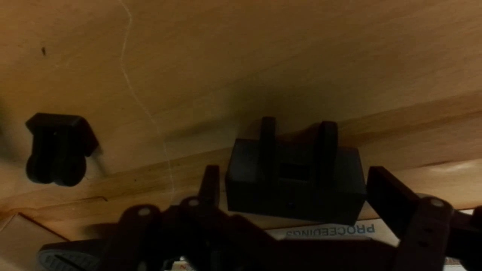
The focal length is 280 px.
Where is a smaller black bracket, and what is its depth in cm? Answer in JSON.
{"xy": [66, 142], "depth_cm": 18.2}
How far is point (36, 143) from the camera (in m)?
0.184
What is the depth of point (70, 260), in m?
0.232
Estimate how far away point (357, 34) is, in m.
0.122
